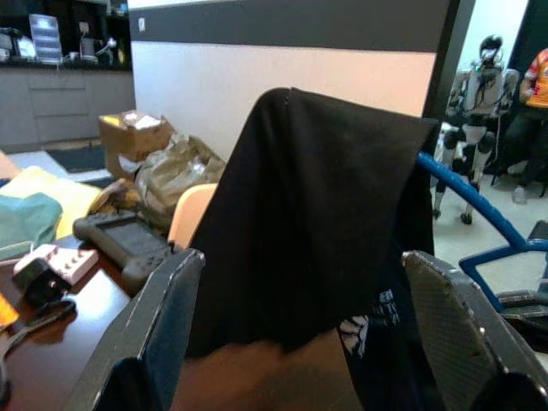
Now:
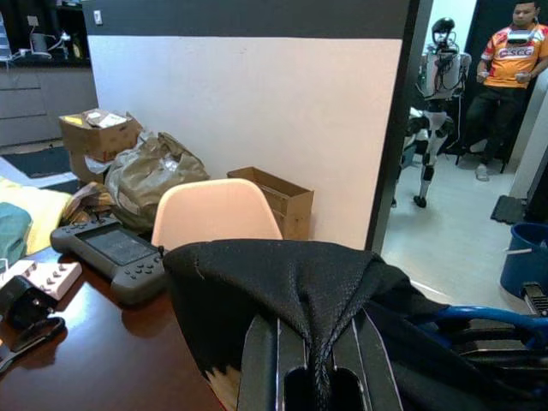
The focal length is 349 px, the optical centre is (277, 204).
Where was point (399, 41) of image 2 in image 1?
[433, 55]
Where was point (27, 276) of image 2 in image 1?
[48, 260]
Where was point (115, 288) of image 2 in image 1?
[124, 277]
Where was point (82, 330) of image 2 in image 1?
[91, 314]
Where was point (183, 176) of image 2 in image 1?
[209, 179]
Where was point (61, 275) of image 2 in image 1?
[78, 261]
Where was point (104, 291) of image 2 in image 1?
[116, 279]
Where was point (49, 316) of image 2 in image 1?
[62, 297]
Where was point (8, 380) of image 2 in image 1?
[19, 353]
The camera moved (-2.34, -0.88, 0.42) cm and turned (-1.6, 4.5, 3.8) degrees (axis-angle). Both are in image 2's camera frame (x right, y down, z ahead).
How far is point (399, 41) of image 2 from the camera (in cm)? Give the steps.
Match in image 1: (433, 55)
Lens distortion: small
With the camera's turn undone = (433, 55) rotated by (1.6, -4.5, -3.8) degrees = (393, 39)
Shift in x = 393 - 399 = -6 px, too small to triangulate
Estimated depth ≈ 129.2 cm
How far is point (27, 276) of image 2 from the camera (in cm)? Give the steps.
Match in image 1: (48, 260)
Lens distortion: small
With the camera's turn undone = (48, 260) rotated by (1.6, -4.5, -3.8) degrees = (12, 270)
Shift in x = 12 - 27 = -15 px
Pixels from centre = 12 - 277 = -265 px
Depth = (focal length × move right - pixels from centre × move ahead) / shift = (349 × (-2.34) - (-265) × 0.42) / (-15) = (-816.66 - (-111.3)) / (-15) = -705.36 / (-15) = 47.0 cm
